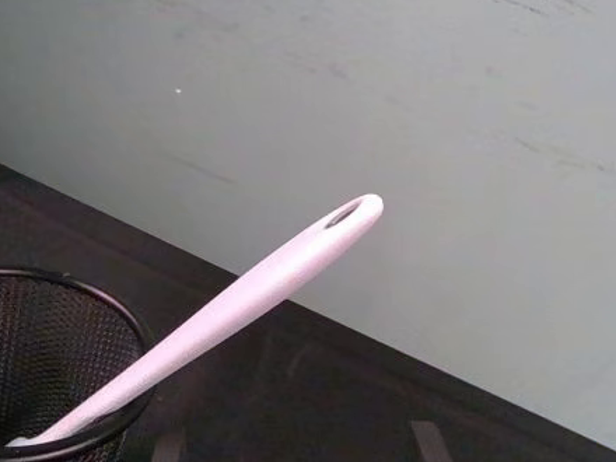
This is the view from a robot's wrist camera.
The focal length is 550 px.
the spot at pixel x=310, y=186 distance from viewpoint = 733 mm
real distance the spot at pixel x=455, y=410 to the spot at pixel x=23, y=342 = 293 mm
camera depth of the spot at pixel x=455, y=410 = 388 mm
